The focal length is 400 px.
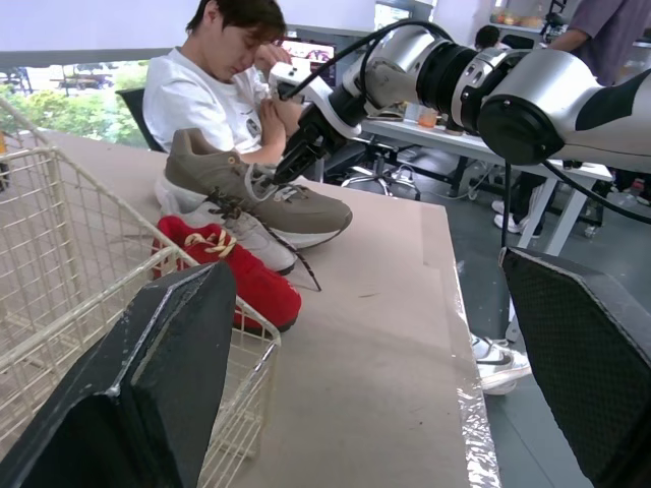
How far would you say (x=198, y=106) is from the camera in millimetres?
863

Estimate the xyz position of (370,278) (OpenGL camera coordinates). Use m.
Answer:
(0.050, -0.038, -0.454)

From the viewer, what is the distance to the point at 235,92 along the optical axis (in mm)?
934

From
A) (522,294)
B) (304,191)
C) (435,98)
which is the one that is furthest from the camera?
(304,191)

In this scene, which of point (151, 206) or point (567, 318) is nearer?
point (567, 318)

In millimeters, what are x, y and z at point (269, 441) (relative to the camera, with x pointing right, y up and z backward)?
(-39, -133, -269)

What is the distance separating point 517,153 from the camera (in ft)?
0.999

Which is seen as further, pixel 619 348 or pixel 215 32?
pixel 215 32

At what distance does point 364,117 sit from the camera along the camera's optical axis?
1.352 ft

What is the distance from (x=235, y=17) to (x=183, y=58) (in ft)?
0.485

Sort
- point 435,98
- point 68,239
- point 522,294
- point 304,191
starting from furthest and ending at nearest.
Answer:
point 304,191, point 435,98, point 68,239, point 522,294

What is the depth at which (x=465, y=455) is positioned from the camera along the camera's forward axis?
28.1cm

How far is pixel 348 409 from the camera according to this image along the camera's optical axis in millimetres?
301

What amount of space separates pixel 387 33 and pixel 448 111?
0.298ft

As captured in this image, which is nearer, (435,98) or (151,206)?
(435,98)

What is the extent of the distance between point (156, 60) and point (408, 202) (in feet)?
2.107

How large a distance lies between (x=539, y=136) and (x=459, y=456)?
0.761ft

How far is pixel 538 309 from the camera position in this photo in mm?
85

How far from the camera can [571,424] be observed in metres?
0.074

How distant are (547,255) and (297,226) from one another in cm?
36.2

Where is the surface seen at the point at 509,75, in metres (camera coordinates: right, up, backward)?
(0.136, 0.125, -0.298)

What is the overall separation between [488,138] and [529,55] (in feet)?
0.210

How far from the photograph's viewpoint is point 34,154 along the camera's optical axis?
0.192 meters
